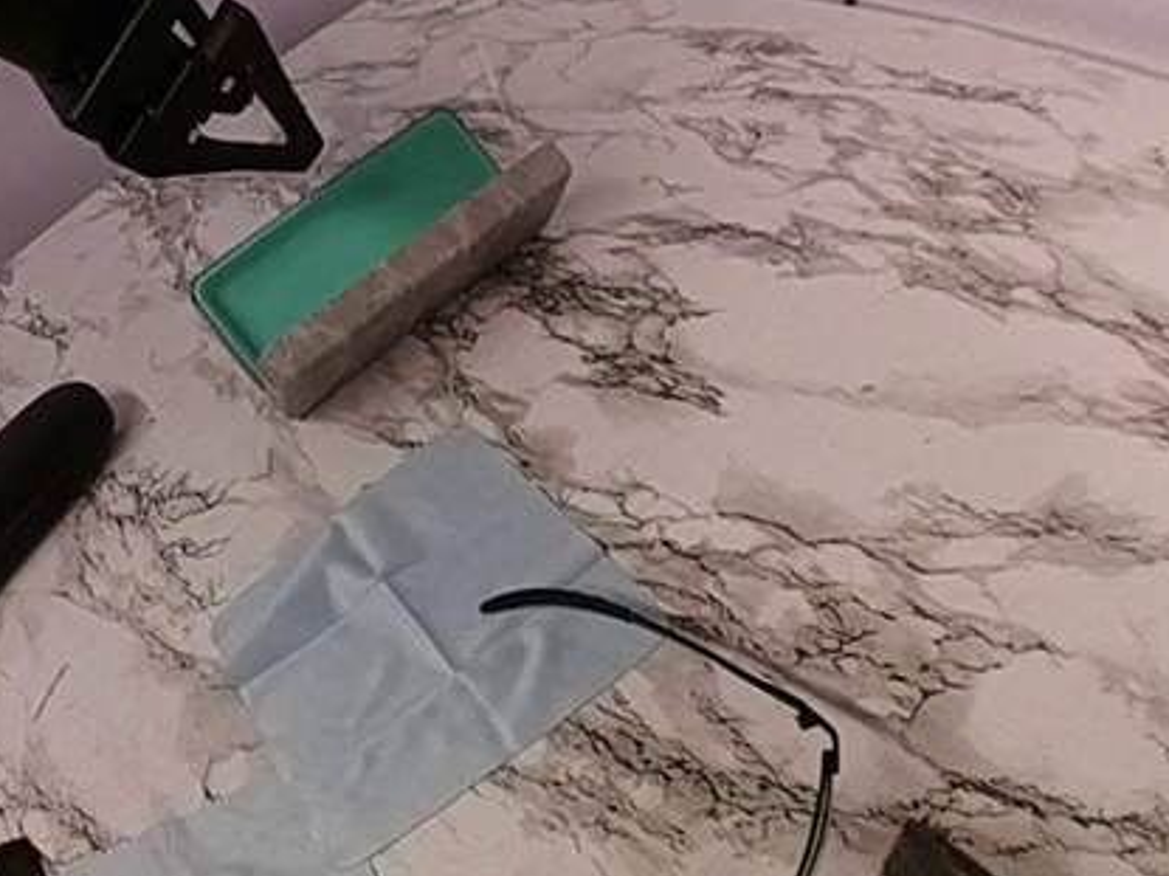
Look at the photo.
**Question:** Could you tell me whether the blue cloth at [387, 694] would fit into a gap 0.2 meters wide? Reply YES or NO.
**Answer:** YES.

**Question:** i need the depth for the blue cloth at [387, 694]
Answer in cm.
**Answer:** It's 32 centimeters away.

